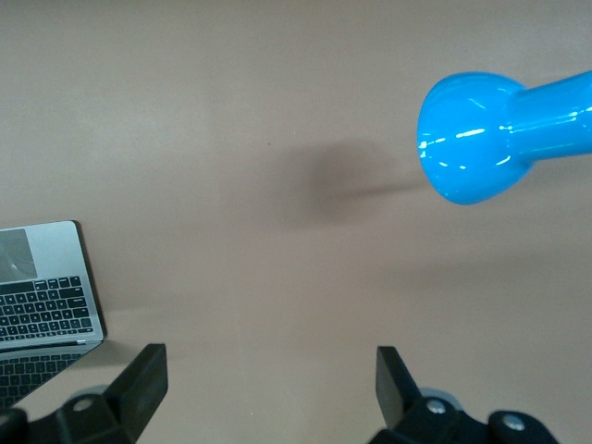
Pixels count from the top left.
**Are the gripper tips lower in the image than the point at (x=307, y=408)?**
no

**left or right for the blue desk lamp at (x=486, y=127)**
right

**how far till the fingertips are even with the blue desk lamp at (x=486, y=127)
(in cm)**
roughly 12 cm

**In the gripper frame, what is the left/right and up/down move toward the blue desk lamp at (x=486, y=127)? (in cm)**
right 16 cm and up 12 cm

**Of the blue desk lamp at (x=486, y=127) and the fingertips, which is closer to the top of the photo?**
the blue desk lamp at (x=486, y=127)

